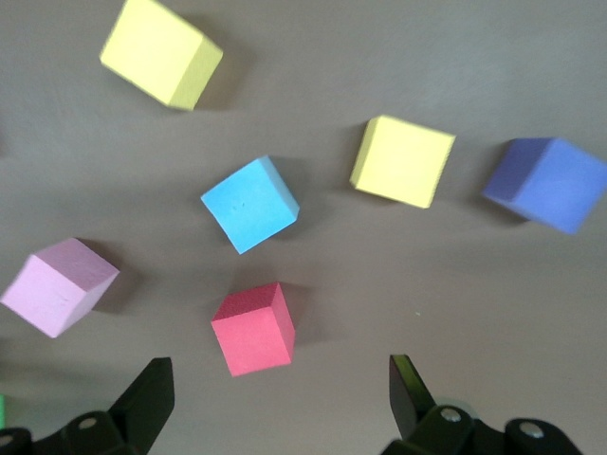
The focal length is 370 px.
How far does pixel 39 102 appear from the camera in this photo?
351 millimetres

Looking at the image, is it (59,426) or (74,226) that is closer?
(74,226)

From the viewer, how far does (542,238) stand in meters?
0.36

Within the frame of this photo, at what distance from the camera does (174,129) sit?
35.2cm

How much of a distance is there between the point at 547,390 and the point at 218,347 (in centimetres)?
36.9

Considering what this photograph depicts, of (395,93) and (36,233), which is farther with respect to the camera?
(36,233)

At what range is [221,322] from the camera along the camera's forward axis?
13.21 inches

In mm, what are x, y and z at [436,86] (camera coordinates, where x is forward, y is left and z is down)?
(333, -119, -130)

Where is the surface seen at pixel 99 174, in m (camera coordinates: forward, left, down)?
(0.365, 0.207, -0.054)

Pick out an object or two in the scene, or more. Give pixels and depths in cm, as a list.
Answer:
- red block (251, 330): 33.6 cm

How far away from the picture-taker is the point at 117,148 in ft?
1.17

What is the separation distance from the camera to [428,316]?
0.39 meters

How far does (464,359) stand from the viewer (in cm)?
39.9

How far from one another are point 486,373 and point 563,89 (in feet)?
0.97

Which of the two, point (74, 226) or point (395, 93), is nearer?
point (395, 93)

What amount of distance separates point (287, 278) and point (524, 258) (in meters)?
0.24

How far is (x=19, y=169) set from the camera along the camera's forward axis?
36.7cm

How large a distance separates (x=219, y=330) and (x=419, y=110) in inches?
10.82
